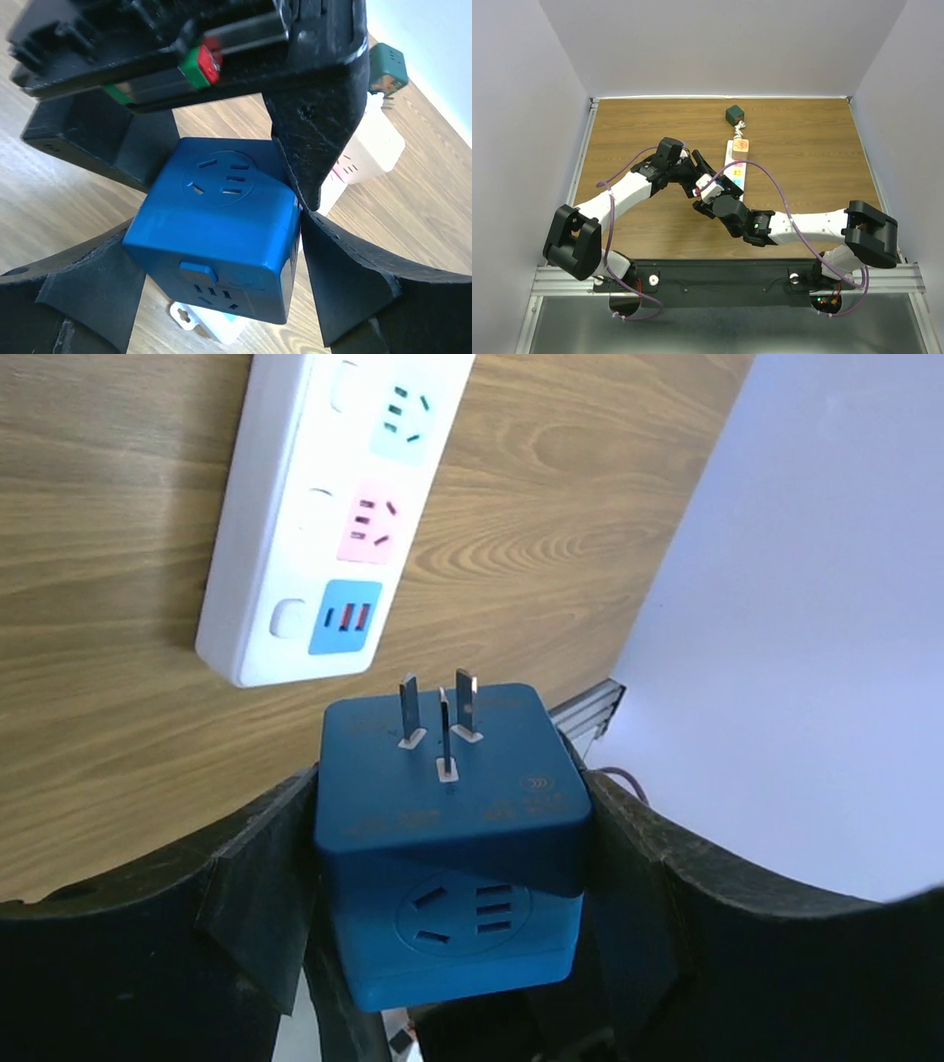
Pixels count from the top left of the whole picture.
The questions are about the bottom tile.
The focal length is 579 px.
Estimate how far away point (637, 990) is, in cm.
9.5
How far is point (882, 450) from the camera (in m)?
0.57
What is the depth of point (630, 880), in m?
0.10
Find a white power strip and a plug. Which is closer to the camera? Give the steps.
White power strip: pixel (319, 531), depth ~ 21.2 cm
Plug: pixel (443, 841), depth ~ 11.6 cm
Comparison: 11.6 < 21.2
Closer: plug
